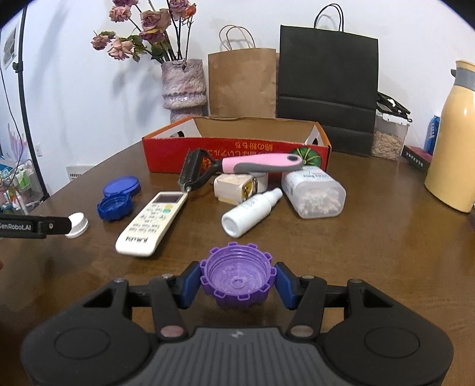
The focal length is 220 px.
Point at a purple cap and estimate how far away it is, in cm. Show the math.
Location: (237, 275)
Edge pixels: (201, 275), (275, 275)
Apparent size = 275 - 201 = 74 px
Physical size: about 4.4 cm
Distance from the camera = focal length * physical size / apparent size = 220 * 4.4 / 74 = 13.1 cm
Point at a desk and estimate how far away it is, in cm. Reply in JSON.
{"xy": [371, 246], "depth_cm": 22.3}
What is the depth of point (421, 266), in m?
0.188
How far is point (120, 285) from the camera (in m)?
0.079
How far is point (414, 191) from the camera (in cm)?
34.0
